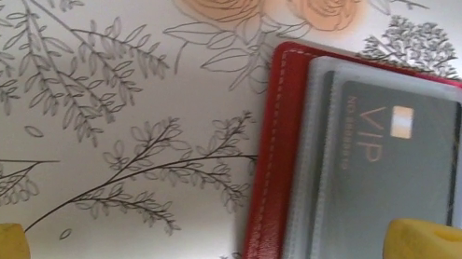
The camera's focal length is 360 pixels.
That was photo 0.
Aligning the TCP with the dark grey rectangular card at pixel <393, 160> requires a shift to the right.
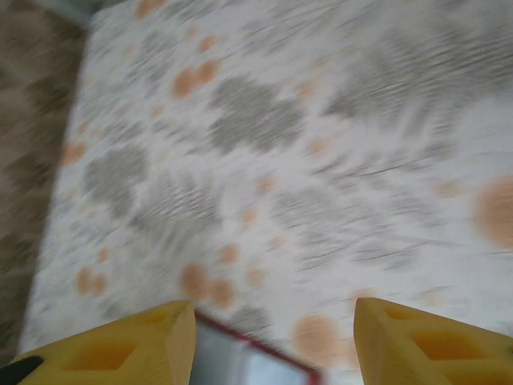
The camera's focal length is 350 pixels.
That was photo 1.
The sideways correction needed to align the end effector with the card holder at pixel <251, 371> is 1.7 centimetres to the left.
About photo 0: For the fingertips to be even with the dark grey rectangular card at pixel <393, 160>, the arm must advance 3.9 centimetres.
